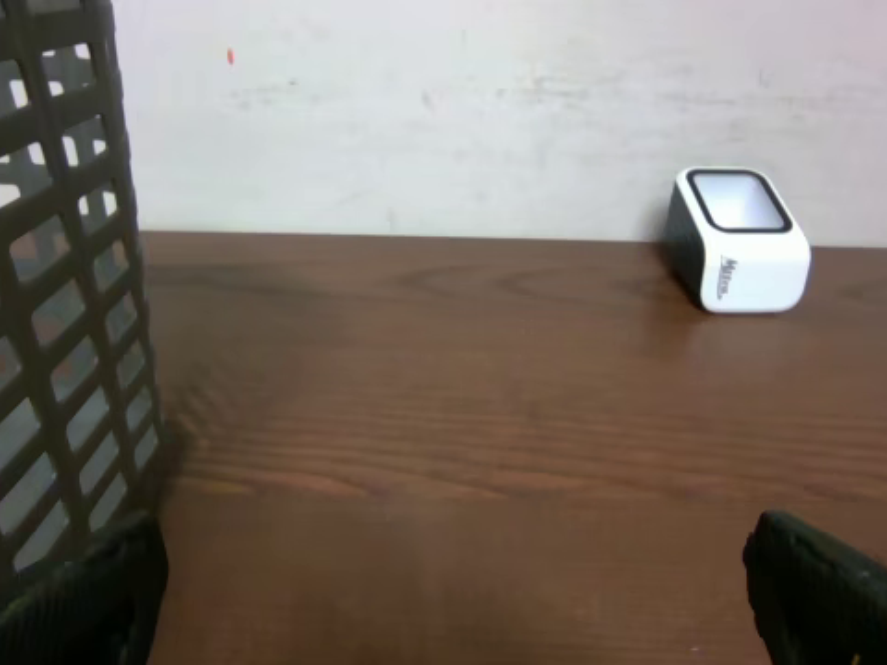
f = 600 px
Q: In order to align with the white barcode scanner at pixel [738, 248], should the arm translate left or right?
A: right
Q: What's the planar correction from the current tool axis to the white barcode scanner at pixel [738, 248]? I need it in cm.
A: right 22.4, down 7.5
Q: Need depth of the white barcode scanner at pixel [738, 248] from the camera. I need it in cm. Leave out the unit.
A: 47.1
